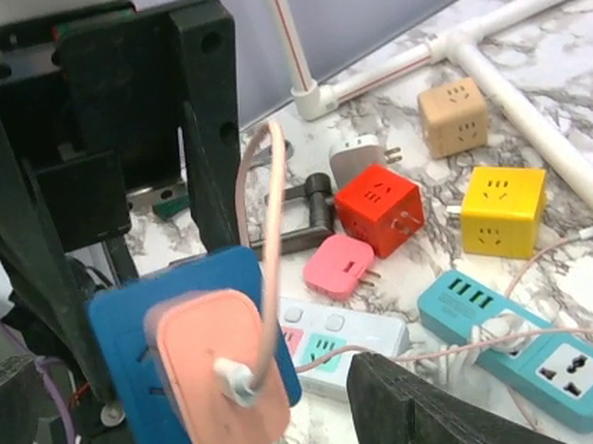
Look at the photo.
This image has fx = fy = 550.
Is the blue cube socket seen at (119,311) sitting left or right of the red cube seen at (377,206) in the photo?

Left

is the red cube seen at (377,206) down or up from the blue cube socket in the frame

Up

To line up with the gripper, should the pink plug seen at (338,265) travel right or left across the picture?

Left

